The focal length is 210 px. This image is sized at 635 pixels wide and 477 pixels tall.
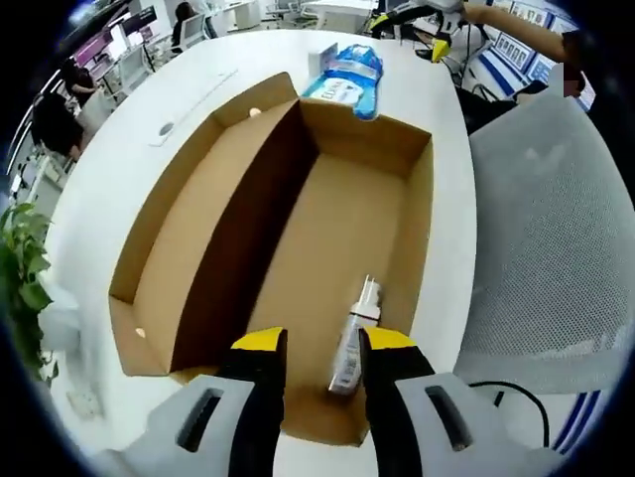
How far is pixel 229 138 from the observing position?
0.23 m

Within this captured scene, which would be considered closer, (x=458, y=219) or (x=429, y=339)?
(x=429, y=339)

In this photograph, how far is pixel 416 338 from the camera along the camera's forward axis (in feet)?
0.67

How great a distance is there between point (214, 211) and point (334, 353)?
6.91 inches

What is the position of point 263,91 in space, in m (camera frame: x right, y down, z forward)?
(-0.074, -0.174, 0.201)

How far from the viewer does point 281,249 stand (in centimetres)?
22.7

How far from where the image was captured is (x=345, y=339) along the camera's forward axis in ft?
0.57

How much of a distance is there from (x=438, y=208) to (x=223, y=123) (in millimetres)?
336

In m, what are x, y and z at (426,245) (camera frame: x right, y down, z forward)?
(0.075, 0.007, 0.143)

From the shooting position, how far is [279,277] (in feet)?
0.71

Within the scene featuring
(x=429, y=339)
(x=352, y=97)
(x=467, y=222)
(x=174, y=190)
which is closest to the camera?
(x=429, y=339)

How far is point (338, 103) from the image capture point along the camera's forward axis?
18.9 cm

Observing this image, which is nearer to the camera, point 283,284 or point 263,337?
point 263,337

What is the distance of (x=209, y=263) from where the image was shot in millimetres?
141

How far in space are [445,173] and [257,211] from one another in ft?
0.92

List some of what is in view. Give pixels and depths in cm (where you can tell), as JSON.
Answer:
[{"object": "wipes pack", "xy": [345, 79], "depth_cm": 30.9}, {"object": "open brown cardboard shoe box", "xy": [198, 229], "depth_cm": 15.1}, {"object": "small white tube", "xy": [350, 343], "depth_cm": 17.1}, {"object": "grey mesh chair", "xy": [536, 229]}]

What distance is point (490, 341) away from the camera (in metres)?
0.17

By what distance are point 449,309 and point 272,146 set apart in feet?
0.88
